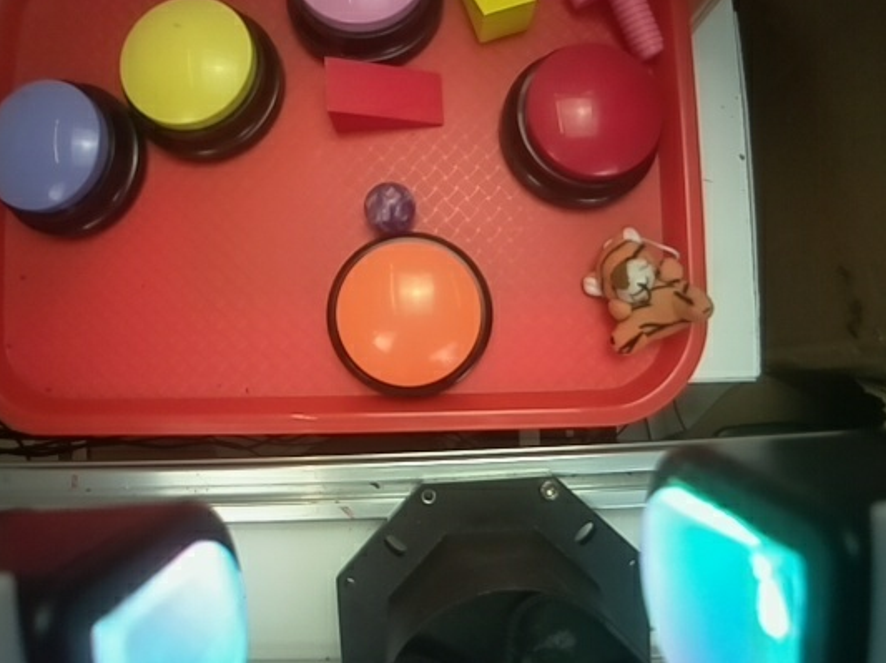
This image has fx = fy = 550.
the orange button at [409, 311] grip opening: 8.0 centimetres
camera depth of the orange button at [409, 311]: 26.2 centimetres
